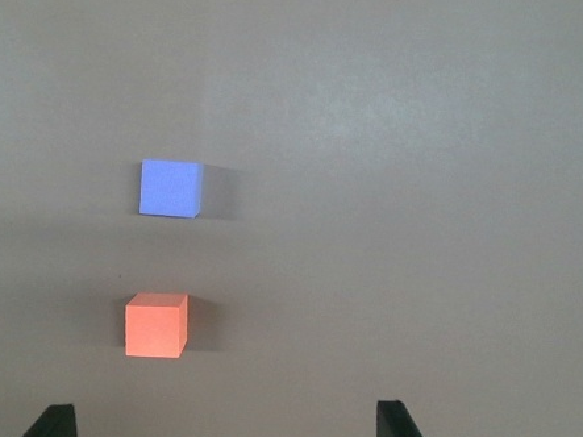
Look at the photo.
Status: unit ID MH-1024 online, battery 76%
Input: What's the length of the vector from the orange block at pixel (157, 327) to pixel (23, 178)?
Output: 24.9 centimetres.
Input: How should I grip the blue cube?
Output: By two opposite sides
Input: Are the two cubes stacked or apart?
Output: Apart, not stacked
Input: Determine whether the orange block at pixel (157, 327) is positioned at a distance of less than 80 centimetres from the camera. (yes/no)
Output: Yes.
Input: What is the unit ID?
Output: MH-1024
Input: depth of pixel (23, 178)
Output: 60.4 centimetres.
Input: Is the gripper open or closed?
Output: The gripper is open.
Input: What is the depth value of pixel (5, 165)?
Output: 60.1 centimetres.
